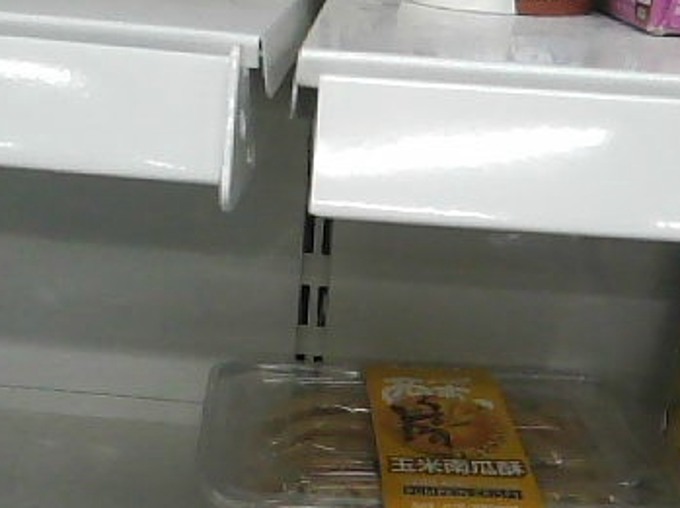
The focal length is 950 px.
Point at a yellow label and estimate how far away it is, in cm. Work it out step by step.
Position in the image: (437, 499)
Edge pixels: (382, 504), (540, 493)
Span in the image = sqrt((540 - 382)^2 + (504 - 493)^2) = 158 px
Physical span ≈ 7.4 cm
Distance from the camera = focal length * physical span / span in the image = 950 * 7.4 / 158 = 44.5 cm
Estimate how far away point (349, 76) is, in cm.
19.9
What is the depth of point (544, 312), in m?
0.619
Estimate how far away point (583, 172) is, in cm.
20.0
